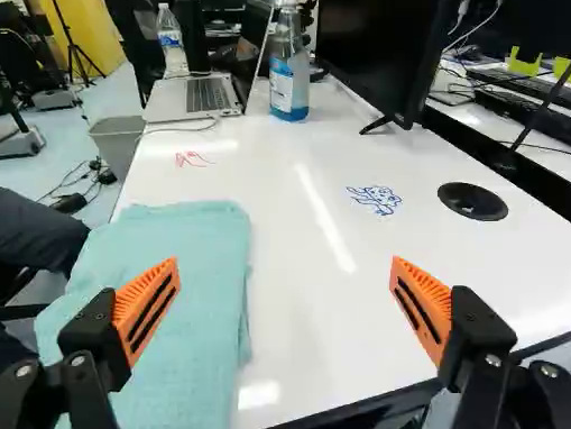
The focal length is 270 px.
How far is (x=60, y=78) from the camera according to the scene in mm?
2770

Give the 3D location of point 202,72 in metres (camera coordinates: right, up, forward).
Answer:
(-0.255, 0.436, 0.803)

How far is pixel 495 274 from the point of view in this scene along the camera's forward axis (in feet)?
0.98

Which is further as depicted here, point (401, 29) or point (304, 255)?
point (401, 29)

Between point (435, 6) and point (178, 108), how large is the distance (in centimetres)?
53.3

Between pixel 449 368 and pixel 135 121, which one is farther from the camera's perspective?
pixel 135 121

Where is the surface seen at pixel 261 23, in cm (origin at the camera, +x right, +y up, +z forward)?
(-5.1, 40.9, 55.7)

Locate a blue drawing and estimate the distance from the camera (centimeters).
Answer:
(373, 199), 39.4 centimeters

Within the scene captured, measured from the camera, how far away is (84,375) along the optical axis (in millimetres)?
99

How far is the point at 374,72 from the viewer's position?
1.802 ft

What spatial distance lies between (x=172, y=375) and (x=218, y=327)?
4.6 cm

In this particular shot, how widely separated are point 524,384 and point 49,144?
2972mm

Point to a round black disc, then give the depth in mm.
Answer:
[473, 201], 390 mm

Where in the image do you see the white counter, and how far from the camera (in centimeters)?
(314,319), 25.4 centimeters

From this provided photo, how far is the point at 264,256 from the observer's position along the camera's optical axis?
309mm

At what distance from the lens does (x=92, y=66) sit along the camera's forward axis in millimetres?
3540

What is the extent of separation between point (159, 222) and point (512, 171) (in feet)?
1.92

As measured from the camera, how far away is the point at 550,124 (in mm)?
538

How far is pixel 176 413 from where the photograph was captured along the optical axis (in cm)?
18.3

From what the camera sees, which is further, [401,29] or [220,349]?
[401,29]
